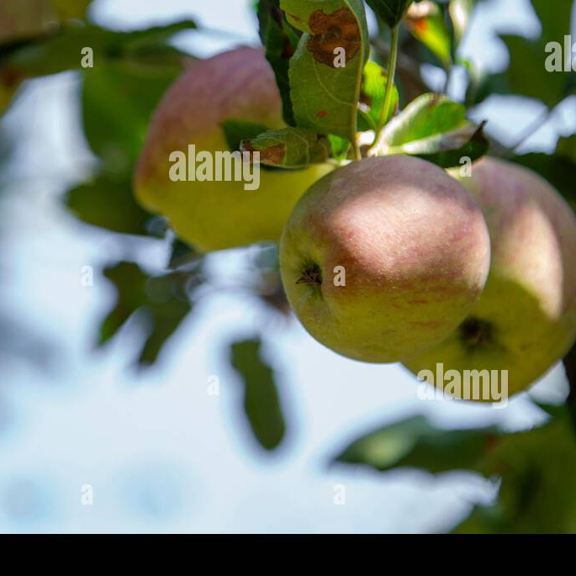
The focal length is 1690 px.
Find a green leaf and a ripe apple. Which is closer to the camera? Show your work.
Green leaf: at (83, 51), depth ≈ 61.6 cm
Ripe apple: at (519, 282), depth ≈ 52.1 cm
Comparison: 52.1 < 61.6
Answer: ripe apple
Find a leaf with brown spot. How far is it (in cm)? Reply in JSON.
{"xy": [322, 33], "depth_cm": 47.1}
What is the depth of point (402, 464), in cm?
68.0
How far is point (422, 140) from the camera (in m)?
0.506
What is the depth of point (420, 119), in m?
0.506
